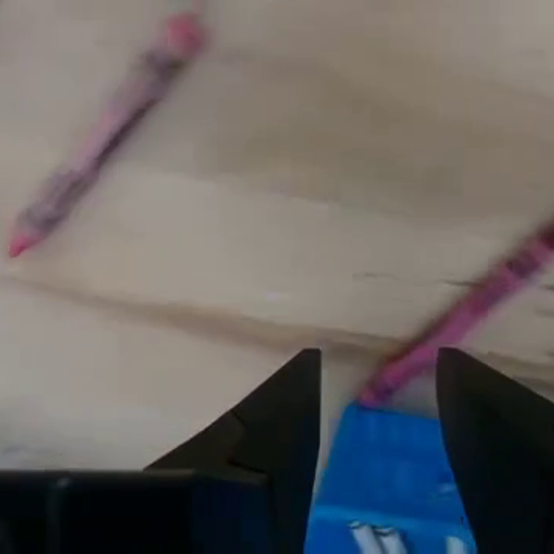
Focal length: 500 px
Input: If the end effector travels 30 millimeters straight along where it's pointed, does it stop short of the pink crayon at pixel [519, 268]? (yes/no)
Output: yes
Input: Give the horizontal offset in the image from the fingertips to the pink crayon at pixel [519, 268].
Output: right: 4.5 centimeters
